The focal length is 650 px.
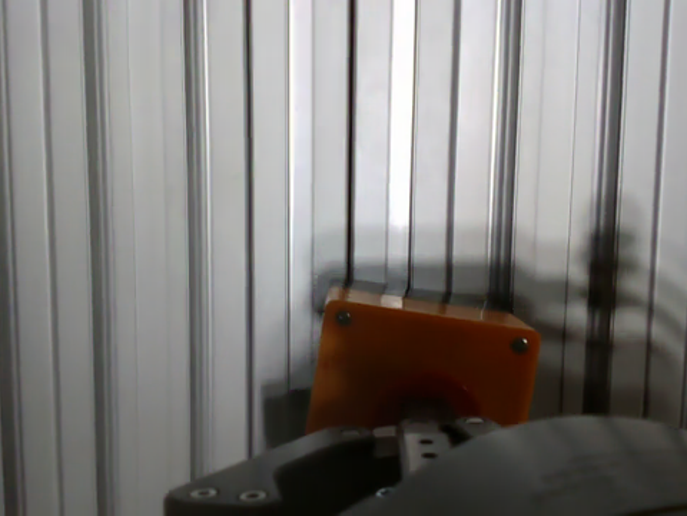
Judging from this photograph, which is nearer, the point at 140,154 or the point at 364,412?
the point at 364,412

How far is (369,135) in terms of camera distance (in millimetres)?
288

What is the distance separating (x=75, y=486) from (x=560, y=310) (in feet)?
0.79

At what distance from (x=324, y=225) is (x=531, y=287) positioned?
9.7 cm

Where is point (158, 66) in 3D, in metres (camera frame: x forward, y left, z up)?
(0.284, 0.082, 0.084)

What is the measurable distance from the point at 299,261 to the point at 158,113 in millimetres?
91

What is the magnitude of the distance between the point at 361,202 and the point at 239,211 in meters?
0.06

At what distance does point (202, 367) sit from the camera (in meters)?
0.30

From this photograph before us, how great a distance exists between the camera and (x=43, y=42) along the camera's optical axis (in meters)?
0.28

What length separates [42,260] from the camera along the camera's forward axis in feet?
0.96

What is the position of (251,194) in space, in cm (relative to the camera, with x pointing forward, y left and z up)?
(29.0, 4.2, 2.9)

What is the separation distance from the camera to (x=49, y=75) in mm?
283

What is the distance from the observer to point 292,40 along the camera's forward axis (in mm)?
283

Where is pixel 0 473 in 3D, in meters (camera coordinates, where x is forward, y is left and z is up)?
(0.301, 0.162, -0.102)

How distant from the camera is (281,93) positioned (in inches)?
11.24

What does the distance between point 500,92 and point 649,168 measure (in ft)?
0.24

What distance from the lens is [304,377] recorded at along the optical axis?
11.76 inches

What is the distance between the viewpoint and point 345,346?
0.24m

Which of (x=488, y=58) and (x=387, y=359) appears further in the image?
(x=488, y=58)

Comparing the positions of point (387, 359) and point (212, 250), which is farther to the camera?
point (212, 250)

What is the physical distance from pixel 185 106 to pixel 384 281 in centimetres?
11.8
